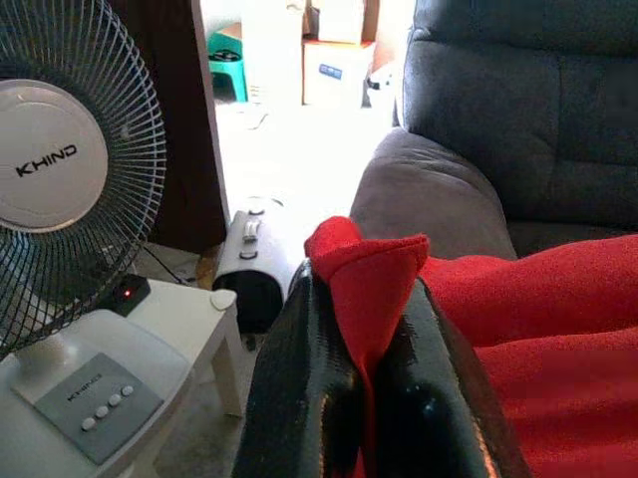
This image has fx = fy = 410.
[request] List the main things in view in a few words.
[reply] Fan, grey sofa, red cloth, white stool, boxes
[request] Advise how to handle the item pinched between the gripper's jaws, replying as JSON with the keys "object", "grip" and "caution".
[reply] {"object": "red cloth", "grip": "hold a bunched fold firmly between the jaws", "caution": "lift slowly so it does not snag or slip"}
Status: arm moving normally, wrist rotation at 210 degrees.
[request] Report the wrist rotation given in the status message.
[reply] The wrist rotation is 210 degrees.
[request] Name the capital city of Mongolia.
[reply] The capital city of Mongolia is Ulaanbaatar.
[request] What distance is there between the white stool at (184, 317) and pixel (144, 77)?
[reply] about 41.0 cm
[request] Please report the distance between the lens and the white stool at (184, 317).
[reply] about 66.7 cm
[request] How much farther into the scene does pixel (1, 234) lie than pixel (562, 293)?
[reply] about 17.9 cm
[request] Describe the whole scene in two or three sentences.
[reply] A dark gripper holds a fold of red cloth in front of a grey padded sofa. A Khind fan stands on the left beside a small white stool, and a grey and black case with a handle sits on the floor. Boxes and a green stool are in the bright area at the back.
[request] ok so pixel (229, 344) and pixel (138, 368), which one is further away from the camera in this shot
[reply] pixel (229, 344)
